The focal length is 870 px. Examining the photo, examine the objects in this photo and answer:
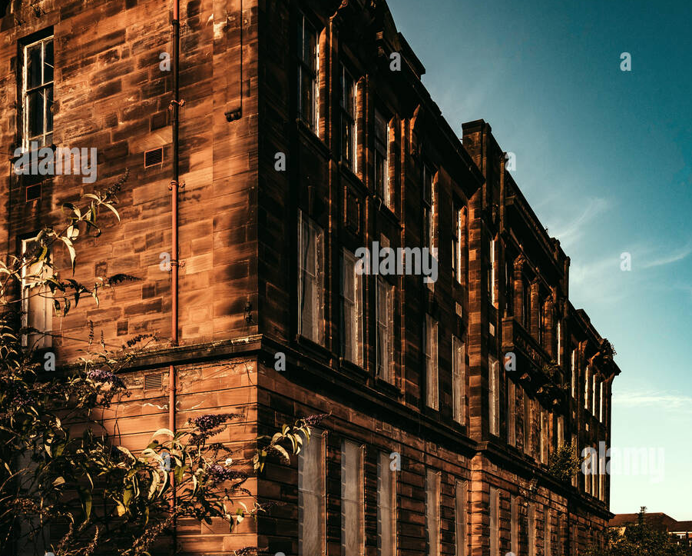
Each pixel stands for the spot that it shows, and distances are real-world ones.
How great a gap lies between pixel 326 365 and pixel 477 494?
1133 centimetres

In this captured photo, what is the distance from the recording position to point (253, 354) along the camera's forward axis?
15617mm

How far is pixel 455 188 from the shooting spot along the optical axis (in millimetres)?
29537

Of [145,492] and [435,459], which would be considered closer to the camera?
[145,492]

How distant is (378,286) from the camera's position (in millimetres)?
22397

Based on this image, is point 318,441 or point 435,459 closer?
point 318,441

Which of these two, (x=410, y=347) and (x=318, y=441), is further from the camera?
(x=410, y=347)

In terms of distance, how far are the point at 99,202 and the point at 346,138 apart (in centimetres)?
1047

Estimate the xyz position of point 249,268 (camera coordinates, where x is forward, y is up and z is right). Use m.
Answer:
(16.19, 0.18, -1.77)

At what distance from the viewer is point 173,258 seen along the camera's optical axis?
56.0ft

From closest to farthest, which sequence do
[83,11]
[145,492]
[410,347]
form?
[145,492], [83,11], [410,347]

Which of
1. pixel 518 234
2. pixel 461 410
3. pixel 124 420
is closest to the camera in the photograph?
pixel 124 420

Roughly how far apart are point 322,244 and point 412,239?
5.93m

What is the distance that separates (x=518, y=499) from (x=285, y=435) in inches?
823

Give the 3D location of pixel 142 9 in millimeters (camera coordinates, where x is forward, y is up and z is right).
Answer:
(18887, 5667, -4292)

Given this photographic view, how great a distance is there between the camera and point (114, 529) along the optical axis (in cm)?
1227

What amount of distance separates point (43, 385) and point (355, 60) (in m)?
13.1

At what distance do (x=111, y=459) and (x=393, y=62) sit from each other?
49.9ft

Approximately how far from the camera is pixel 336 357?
1904 centimetres

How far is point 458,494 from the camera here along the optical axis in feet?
86.7

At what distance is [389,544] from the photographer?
69.2 feet

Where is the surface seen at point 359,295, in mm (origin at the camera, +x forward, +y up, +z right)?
(21091, -430, 321)

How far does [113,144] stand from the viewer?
18.7 meters
